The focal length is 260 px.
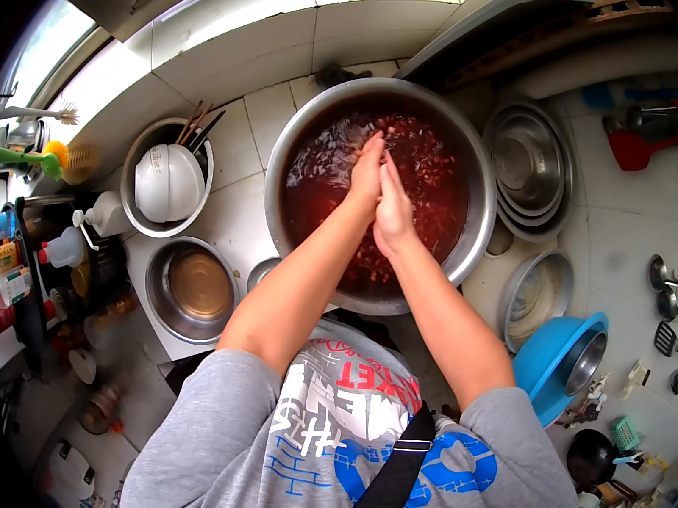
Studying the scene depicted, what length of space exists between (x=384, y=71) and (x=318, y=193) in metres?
0.341

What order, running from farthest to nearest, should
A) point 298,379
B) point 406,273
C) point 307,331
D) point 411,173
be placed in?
point 411,173, point 406,273, point 307,331, point 298,379

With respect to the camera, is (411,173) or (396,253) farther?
(411,173)

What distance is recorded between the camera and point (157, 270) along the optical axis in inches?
18.05

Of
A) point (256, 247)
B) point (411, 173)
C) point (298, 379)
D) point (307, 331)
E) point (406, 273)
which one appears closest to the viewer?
point (298, 379)

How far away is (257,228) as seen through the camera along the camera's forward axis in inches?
20.61

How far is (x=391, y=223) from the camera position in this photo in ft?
1.128

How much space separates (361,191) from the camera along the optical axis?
0.362 m

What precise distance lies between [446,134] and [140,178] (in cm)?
58.9

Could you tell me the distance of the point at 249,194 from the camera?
1.645 feet

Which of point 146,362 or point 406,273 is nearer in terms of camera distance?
point 406,273

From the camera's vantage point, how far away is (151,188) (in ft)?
1.184

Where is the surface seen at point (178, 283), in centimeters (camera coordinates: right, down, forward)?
(-36.4, 6.5, 50.7)

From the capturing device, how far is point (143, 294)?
502 millimetres

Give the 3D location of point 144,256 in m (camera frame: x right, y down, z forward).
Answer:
(-0.460, 0.002, 0.488)

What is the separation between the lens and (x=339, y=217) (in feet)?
1.165

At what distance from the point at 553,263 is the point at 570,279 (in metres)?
0.083

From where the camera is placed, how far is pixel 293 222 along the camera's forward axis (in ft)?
1.430

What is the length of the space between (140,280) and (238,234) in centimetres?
29.6

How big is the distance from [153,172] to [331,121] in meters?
0.326

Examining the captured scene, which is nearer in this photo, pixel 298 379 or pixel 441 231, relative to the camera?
pixel 298 379

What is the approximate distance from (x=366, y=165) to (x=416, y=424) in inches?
14.68

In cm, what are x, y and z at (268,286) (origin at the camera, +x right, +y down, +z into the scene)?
(-8.4, 3.9, 30.4)
